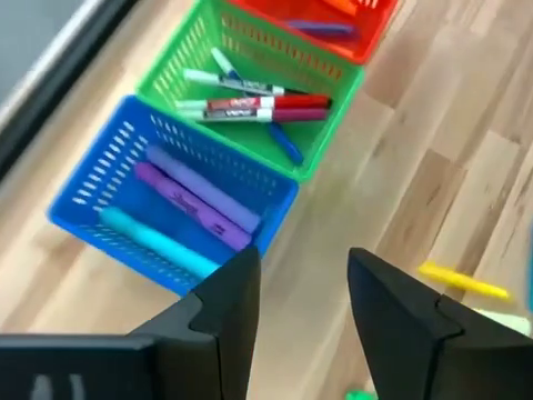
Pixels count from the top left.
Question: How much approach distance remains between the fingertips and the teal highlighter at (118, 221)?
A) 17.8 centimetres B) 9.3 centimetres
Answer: A

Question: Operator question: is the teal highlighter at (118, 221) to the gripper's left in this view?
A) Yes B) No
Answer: A

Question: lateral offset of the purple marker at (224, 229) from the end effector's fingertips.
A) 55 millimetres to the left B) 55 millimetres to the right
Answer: A

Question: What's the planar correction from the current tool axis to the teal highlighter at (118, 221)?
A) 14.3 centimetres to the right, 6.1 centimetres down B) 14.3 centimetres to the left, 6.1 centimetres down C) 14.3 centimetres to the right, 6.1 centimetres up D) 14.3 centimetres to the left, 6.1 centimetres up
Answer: B

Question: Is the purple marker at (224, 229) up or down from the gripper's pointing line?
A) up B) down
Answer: B

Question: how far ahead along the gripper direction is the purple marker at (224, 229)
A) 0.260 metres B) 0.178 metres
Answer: B

